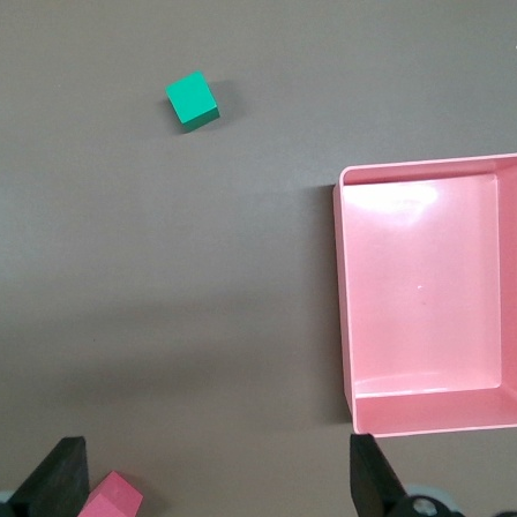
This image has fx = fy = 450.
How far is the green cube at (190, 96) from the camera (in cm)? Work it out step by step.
Physical size ≈ 6.0 cm
Edges: (182, 79), (204, 124)
Size in pixels = √((204 − 182)² + (124 − 79)²) = 50 px
Depth = focal length × physical size / size in pixels = 450 × 6.0 / 50 = 54.0 cm
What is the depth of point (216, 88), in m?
0.592
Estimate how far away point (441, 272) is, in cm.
61.2
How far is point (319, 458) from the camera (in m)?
0.643
